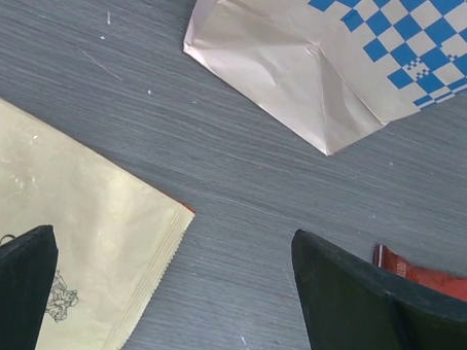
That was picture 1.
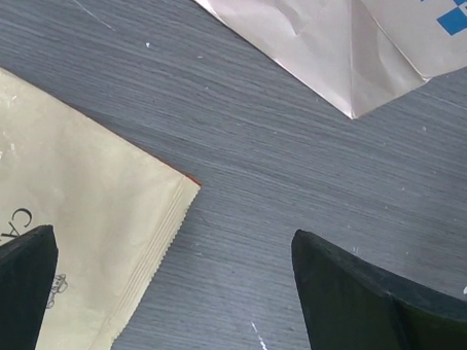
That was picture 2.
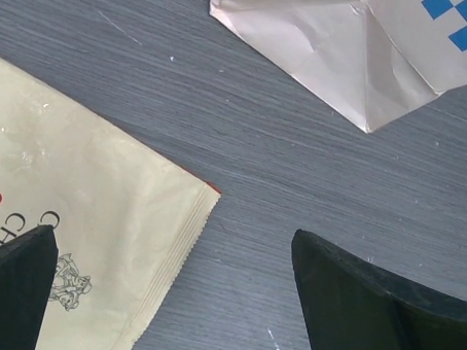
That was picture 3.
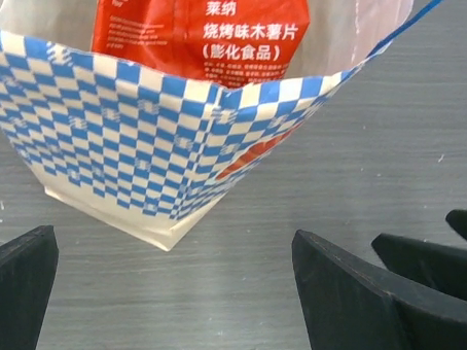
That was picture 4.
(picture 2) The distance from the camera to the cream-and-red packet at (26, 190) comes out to 231 millimetres.
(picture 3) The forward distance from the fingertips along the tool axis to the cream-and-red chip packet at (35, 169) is 82 millimetres.
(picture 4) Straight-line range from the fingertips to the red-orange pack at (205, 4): 233 millimetres.
